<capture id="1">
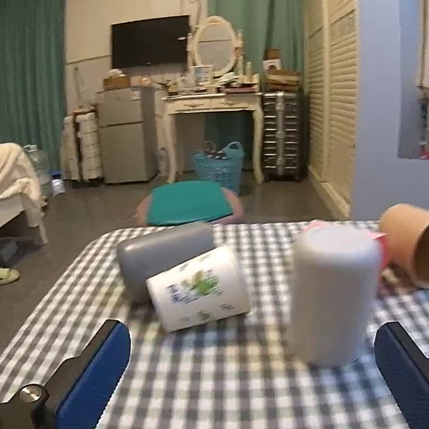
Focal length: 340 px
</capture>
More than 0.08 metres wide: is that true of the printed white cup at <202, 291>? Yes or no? No.
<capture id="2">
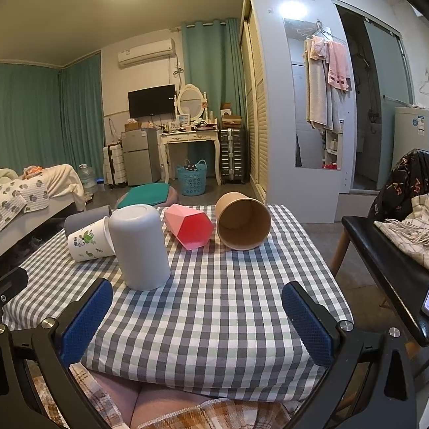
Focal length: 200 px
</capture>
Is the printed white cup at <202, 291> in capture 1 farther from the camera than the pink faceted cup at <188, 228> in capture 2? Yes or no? No.
